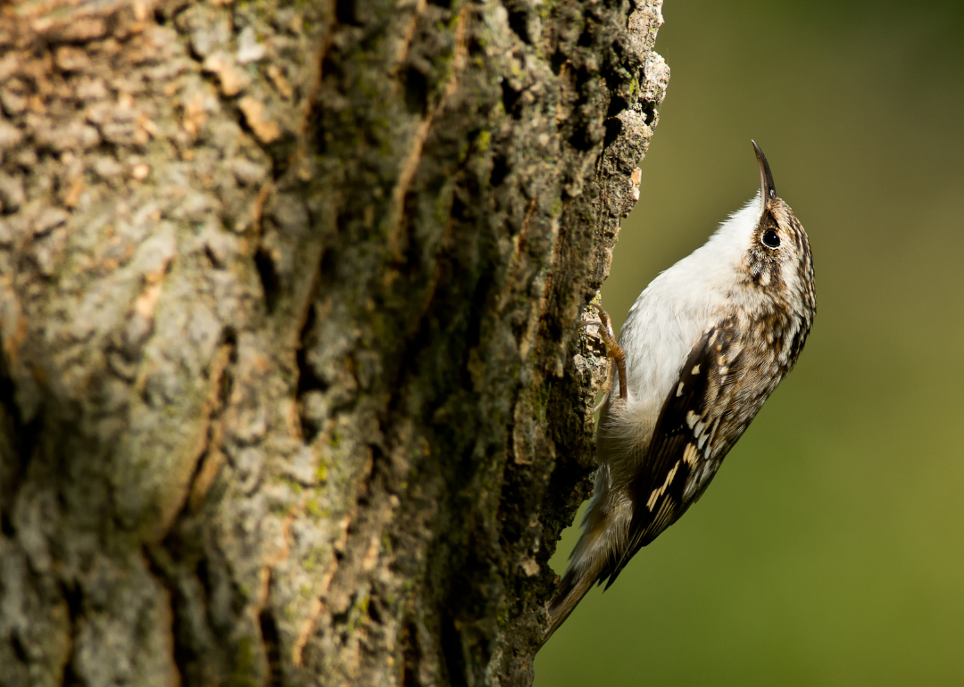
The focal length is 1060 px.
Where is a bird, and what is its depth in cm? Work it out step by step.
Pixel: (689, 380)
Edge pixels: (543, 641), (785, 206)
Span in pixels = sqrt((785 - 543)^2 + (641 - 206)^2) = 498 px
Real span: about 10.8 cm
Depth = focal length * real span / span in pixels = 1060 * 10.8 / 498 = 23.0 cm
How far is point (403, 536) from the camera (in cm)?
13.6
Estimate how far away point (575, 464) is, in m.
0.16
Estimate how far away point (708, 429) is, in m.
0.23
